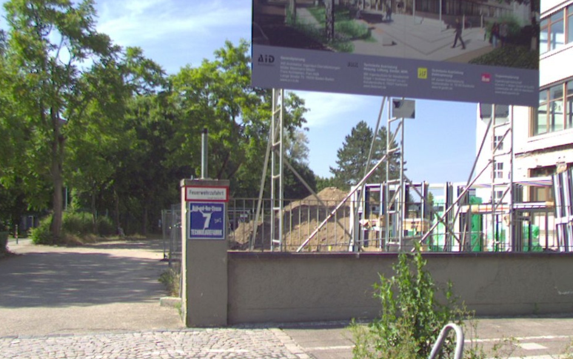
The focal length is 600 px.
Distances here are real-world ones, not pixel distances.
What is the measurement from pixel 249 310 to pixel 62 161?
91.2ft

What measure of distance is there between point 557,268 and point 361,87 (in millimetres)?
4204

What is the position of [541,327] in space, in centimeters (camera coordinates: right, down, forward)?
(348, 196, 815)

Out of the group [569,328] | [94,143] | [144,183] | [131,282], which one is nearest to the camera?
[569,328]

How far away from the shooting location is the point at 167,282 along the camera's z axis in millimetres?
14403

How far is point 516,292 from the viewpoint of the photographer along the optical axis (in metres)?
9.42

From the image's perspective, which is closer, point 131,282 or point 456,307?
point 456,307

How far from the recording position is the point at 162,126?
45.6 meters

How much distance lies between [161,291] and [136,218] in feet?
145

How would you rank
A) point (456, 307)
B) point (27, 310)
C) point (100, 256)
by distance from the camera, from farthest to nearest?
point (100, 256), point (27, 310), point (456, 307)

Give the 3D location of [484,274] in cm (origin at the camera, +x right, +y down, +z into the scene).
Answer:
(306, 143, 929)

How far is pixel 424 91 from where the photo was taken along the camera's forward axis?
9.84 metres

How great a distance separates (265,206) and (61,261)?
16.3 m

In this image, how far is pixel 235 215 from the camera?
8.55 metres

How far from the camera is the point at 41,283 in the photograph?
14196 millimetres

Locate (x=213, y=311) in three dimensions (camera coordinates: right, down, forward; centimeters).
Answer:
(-100, 174, 811)

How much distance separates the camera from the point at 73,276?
16453mm

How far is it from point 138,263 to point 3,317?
14.3m

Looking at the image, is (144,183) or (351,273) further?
(144,183)

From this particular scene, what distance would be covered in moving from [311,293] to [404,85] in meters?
3.59

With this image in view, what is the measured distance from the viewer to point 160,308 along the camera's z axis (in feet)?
31.6

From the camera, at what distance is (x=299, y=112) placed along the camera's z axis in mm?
35623

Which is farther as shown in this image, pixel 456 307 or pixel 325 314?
pixel 325 314
